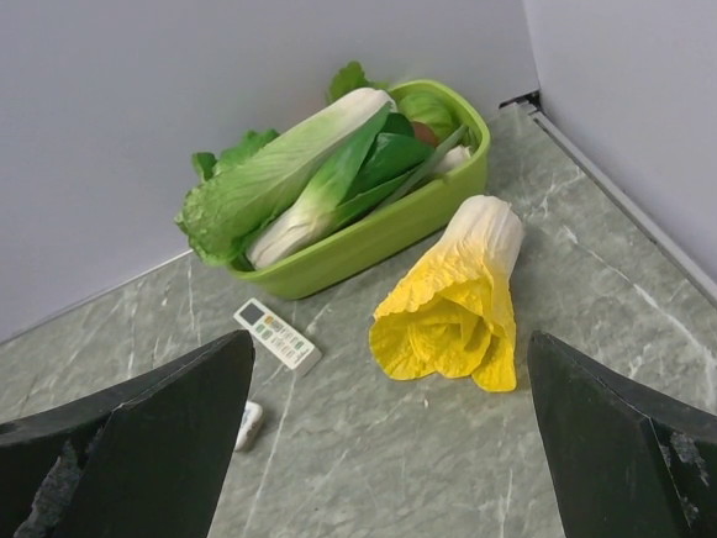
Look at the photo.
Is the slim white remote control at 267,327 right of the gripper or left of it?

Left.

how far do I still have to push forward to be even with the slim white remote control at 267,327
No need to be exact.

Roughly 9 inches.

